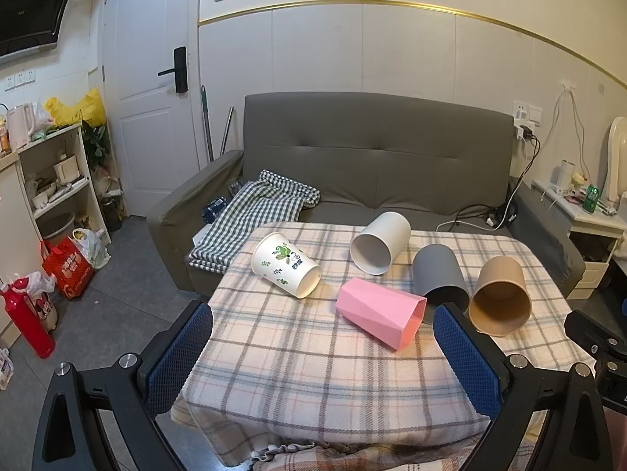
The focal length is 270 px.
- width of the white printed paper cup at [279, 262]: 6 cm
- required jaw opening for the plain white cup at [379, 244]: 6 cm
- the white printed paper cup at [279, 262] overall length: 10 cm
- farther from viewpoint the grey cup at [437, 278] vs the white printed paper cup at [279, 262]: the white printed paper cup
